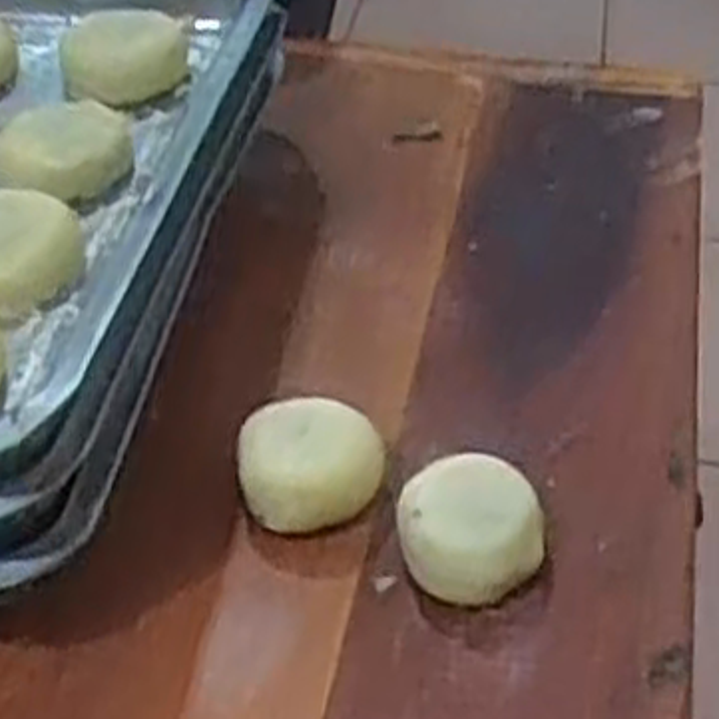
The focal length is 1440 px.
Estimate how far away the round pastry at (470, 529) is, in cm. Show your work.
Edges: (472, 452), (472, 608)
Physical size: about 5.7 cm
Size in the image = 608 - 452 = 156 px
Distance = focal length * physical size / size in the image = 1440 * 5.7 / 156 = 52.6 cm
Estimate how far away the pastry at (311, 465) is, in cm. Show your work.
Edges: (236, 465), (386, 465)
Physical size: about 5.7 cm
Size in the image = 386 - 236 = 150 px
Distance = focal length * physical size / size in the image = 1440 * 5.7 / 150 = 54.7 cm
